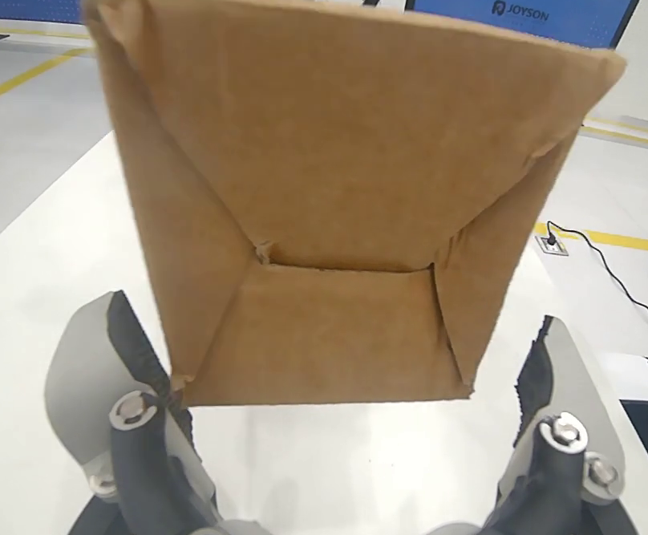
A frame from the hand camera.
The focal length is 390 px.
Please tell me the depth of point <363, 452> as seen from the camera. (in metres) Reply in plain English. That's 0.26 m.
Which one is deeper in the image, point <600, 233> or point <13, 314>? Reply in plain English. Point <600, 233> sits farther back.
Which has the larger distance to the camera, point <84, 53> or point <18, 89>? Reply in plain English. Point <84, 53> is further.
